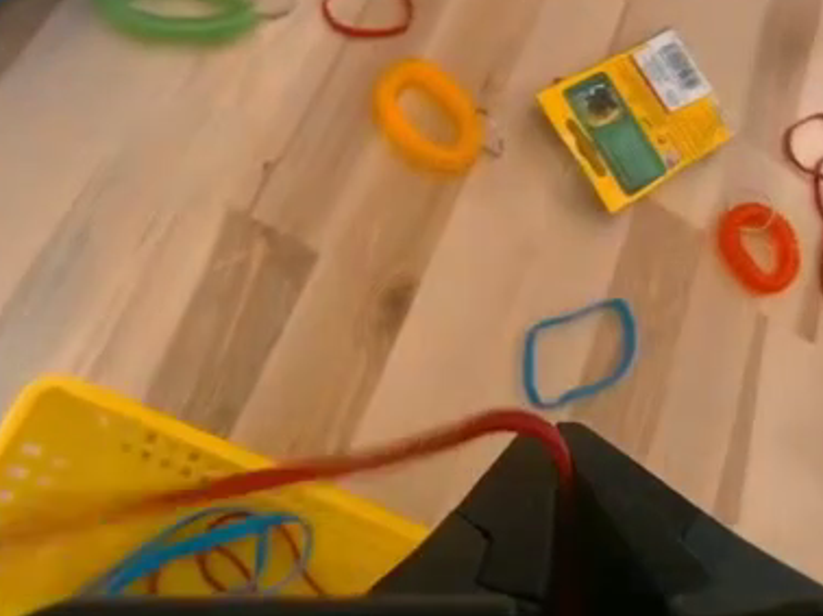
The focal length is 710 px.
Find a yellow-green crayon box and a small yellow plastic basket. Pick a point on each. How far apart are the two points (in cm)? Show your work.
Yellow-green crayon box: pixel (632, 109), depth ≈ 36.8 cm
Small yellow plastic basket: pixel (86, 447), depth ≈ 21.6 cm
Difference in the image plane ≈ 24.9 cm
Depth difference = 36.8 - 21.6 = 15.2 cm
Straight-line distance = sqrt(difference in the image plane^2 + depth difference^2) = sqrt(24.9^2 + 15.2^2) = 29.2 cm
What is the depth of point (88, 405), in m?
0.20
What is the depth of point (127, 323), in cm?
25.6
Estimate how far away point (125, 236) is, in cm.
26.2
